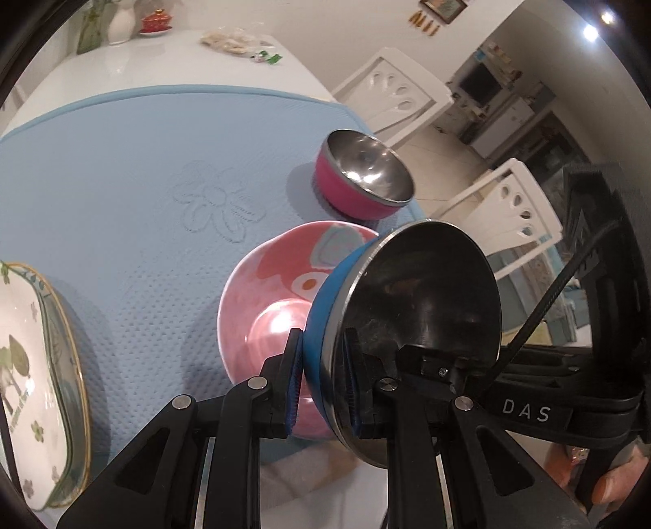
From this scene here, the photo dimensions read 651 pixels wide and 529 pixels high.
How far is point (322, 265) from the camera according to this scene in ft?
0.641

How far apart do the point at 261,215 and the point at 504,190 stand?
976 millimetres

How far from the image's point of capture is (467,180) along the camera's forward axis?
115.91 inches

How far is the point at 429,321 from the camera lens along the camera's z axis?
0.515 feet

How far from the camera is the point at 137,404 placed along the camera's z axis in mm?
124

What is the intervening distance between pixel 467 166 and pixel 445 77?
278.4 cm

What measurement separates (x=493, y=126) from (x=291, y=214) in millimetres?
5342

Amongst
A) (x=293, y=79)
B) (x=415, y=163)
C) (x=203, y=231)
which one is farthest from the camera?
(x=415, y=163)

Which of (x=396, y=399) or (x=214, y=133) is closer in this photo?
(x=396, y=399)

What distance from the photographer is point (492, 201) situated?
79.5cm

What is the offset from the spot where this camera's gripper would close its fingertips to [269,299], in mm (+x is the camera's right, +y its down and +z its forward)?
(-41, -13, 58)

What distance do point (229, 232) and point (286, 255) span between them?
0.081 m

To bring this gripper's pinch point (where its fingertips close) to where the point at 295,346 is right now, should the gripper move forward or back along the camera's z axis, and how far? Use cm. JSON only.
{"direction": "back", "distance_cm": 3.0}

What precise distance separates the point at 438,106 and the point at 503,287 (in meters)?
1.592

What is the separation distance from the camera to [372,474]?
0.581 feet

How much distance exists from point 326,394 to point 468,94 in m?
4.827

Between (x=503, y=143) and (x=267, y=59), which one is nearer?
(x=267, y=59)

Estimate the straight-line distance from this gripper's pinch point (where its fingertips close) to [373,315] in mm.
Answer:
41

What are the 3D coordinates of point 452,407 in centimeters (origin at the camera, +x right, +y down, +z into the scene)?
(4.0, 4.2, 6.1)

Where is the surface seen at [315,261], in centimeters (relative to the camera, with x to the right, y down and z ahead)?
(-0.6, -0.8, 19.1)

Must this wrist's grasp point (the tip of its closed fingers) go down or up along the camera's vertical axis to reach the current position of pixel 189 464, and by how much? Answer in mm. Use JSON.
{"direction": "down", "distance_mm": 16}

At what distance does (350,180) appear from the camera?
23.2 centimetres

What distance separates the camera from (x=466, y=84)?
105.71 inches

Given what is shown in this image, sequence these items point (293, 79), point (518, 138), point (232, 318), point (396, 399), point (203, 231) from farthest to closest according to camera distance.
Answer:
point (518, 138) → point (293, 79) → point (203, 231) → point (232, 318) → point (396, 399)

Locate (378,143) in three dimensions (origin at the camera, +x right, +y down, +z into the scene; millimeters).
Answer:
(72, -168, 290)

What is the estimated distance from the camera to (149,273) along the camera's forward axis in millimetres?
170

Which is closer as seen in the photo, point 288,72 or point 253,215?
point 253,215
